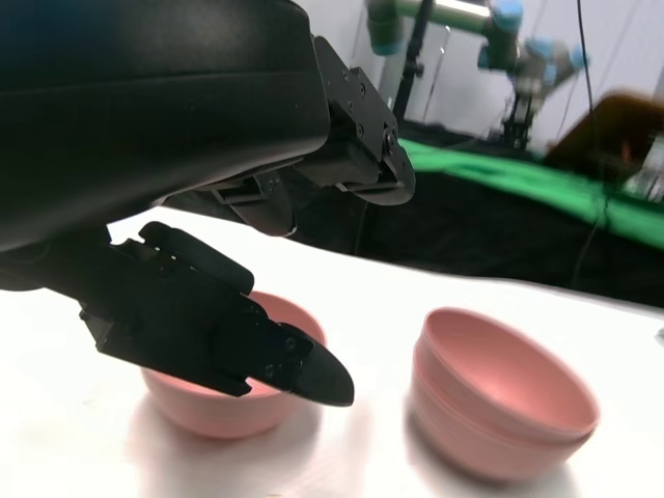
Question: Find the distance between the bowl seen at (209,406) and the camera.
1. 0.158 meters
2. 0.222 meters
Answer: 2. 0.222 meters

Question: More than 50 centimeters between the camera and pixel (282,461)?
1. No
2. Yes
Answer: 1. No

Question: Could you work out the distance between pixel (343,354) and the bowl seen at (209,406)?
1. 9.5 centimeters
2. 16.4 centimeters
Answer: 2. 16.4 centimeters

